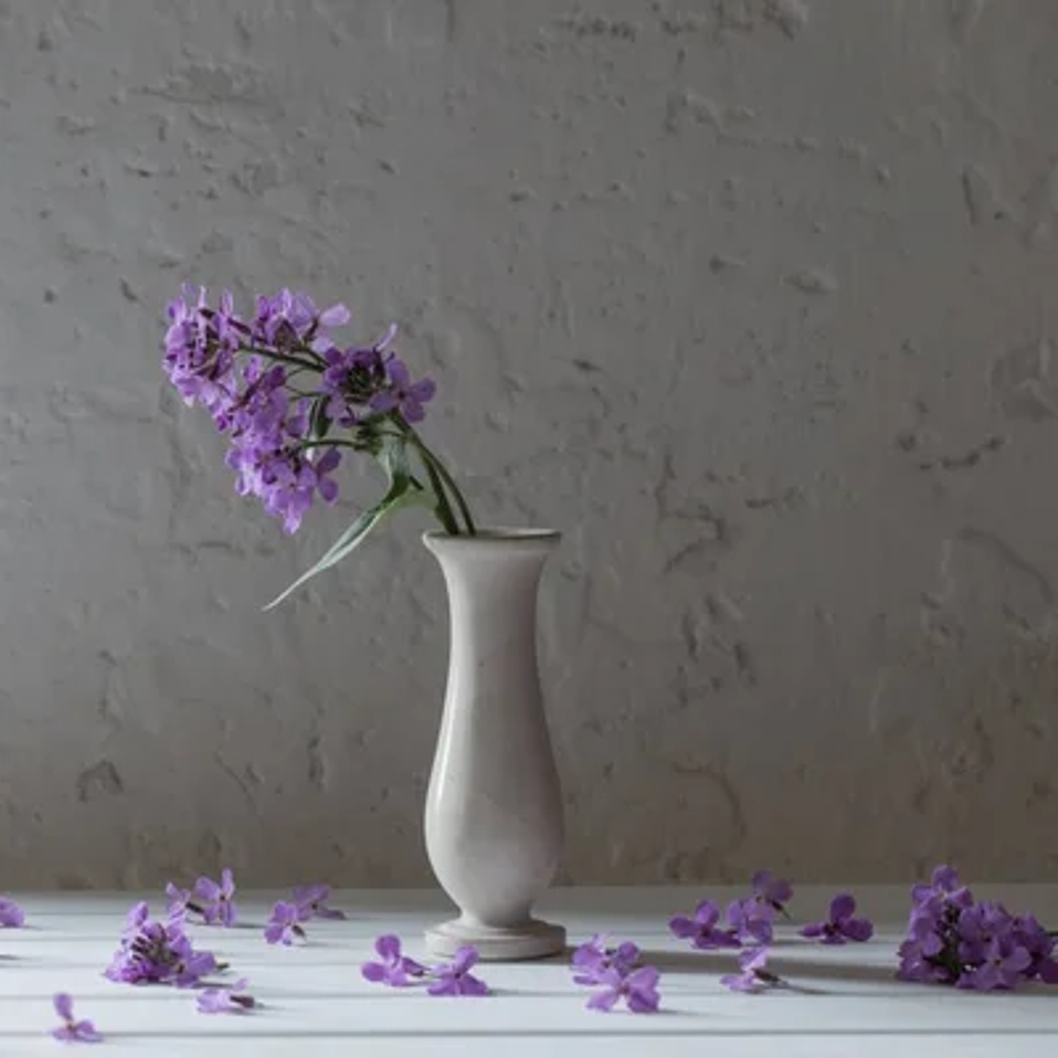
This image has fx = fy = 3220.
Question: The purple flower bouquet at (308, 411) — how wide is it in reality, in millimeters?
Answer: About 93 mm

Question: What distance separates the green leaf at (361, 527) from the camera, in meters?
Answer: About 1.359 m

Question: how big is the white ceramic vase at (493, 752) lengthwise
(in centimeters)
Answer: About 18.1 cm

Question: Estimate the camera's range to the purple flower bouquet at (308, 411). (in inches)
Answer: About 57.4 in

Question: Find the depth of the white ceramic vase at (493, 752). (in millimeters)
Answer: About 1372 mm

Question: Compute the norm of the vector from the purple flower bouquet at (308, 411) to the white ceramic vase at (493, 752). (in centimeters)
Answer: About 18.9 cm

